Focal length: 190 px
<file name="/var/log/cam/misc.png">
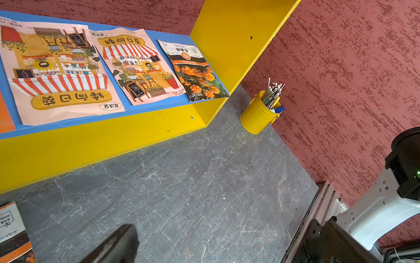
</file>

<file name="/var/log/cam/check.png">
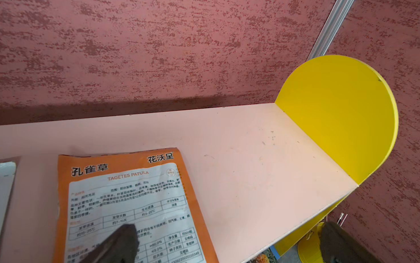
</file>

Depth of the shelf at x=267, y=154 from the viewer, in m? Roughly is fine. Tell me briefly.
The shelf at x=267, y=154 sits about 0.27 m away.
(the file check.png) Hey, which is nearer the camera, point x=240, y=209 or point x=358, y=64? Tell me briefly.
Point x=240, y=209, by the look of it.
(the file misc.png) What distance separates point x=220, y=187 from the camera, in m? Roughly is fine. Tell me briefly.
0.49 m, roughly.
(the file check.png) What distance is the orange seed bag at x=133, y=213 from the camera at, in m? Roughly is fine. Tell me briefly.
Somewhere near 0.17 m.
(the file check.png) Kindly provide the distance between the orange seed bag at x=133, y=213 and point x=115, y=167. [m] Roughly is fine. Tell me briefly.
~0.05 m
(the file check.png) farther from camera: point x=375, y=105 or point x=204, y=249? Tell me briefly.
The more distant is point x=375, y=105.
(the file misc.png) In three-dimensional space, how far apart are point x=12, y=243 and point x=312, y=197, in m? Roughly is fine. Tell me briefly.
0.71 m
